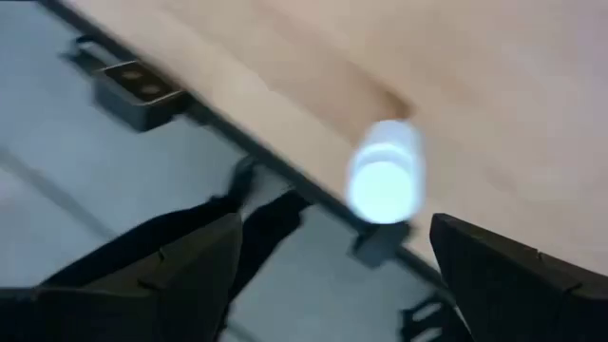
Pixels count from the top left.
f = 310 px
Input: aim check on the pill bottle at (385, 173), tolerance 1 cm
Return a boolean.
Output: false
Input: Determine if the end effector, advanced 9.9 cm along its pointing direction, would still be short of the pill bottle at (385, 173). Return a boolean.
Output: false
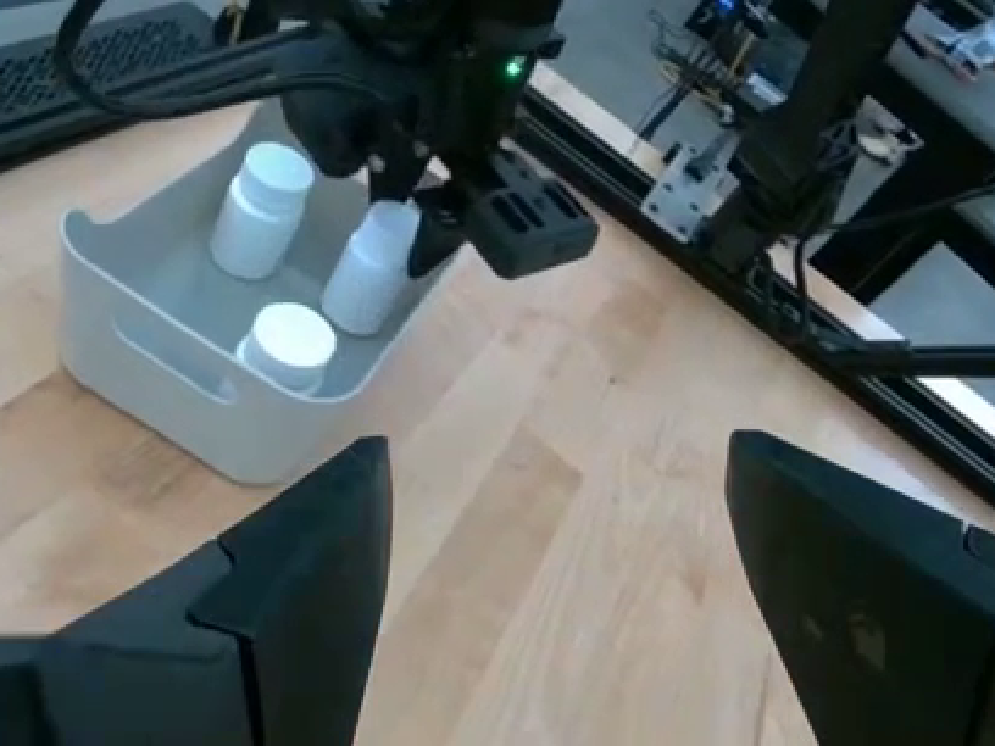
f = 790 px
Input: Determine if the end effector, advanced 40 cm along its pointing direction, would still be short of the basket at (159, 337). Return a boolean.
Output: false
